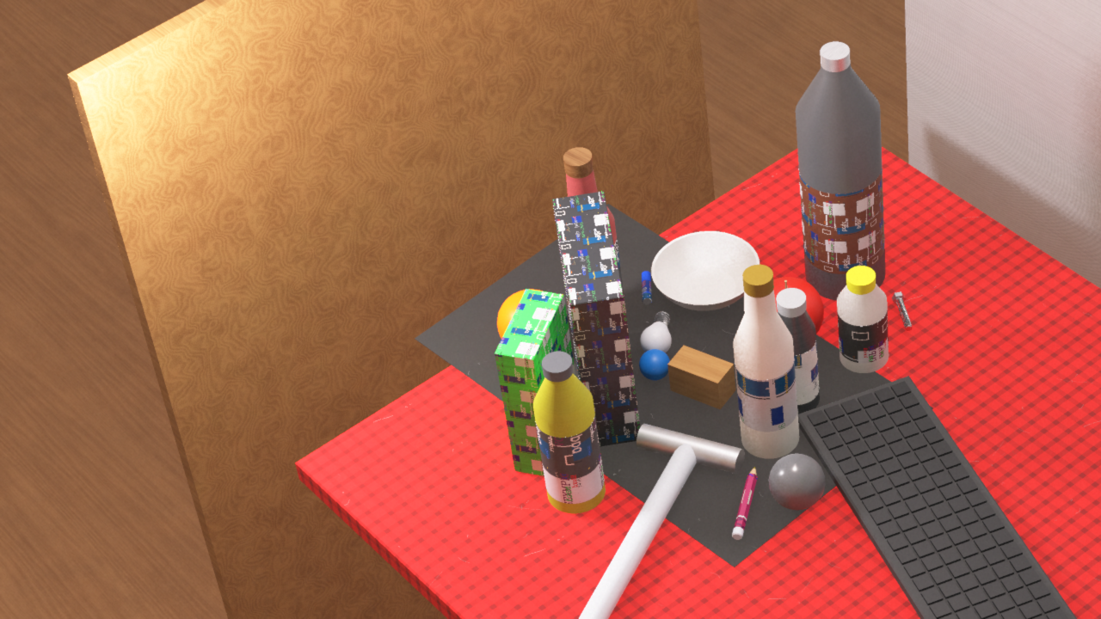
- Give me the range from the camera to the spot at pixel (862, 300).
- 9.2 ft
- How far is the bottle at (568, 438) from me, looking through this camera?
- 8.8 ft
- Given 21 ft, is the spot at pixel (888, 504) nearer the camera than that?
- Yes
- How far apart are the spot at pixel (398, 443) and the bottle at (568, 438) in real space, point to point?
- 0.8 ft
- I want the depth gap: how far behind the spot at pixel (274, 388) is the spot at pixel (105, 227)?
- 4.2 ft
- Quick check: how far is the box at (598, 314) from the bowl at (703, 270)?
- 1.1 ft
